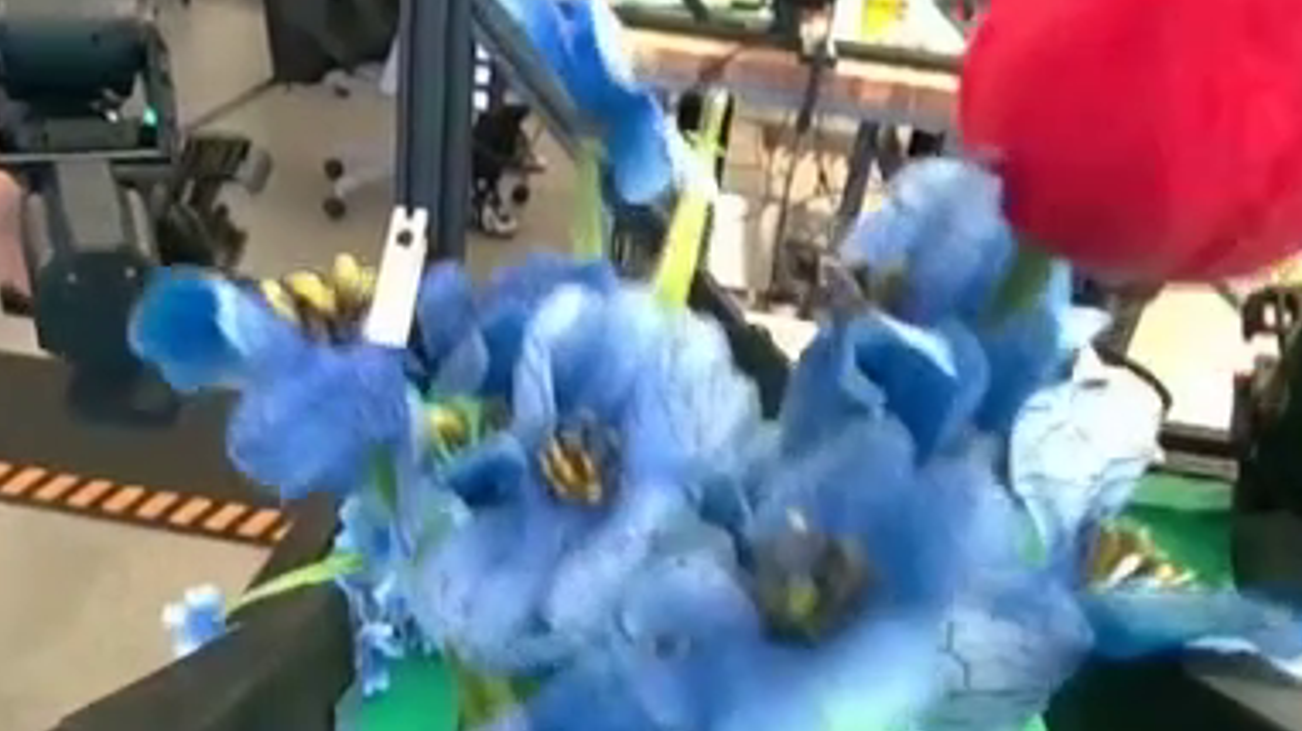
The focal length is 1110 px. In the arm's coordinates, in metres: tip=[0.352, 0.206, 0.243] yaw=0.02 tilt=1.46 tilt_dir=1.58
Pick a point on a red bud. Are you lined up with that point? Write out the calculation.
Red bud: at (1249, 42)
Going straight down, the gripper lands at: (684, 652)
Gap right in the image ≈ 0.034 m
Gap up in the image ≈ -0.005 m, after correcting for the viewing angle (in raw pixels, the point is above the landing spot)
Image right, in the arm's axes = (cos(yaw), sin(yaw)) = (cos(0.02), sin(0.02)) = (1.000, 0.020)
Image up, in the arm's axes = (-sin(yaw), cos(yaw)) = (-0.020, 1.000)
Move = gap right · image right + gap up · image up = 0.034 · (1.000, 0.020) + (-0.005) · (-0.020, 1.000) = (0.034, -0.004) m
Goal = tip + move = (0.352, 0.206) + (0.034, -0.004) = (0.386, 0.202) m
Length of the move = √(0.034² + (-0.004)²) = 0.034 m
Lined up (within 0.02 m)? 0.034 ≥ 0.02, so no
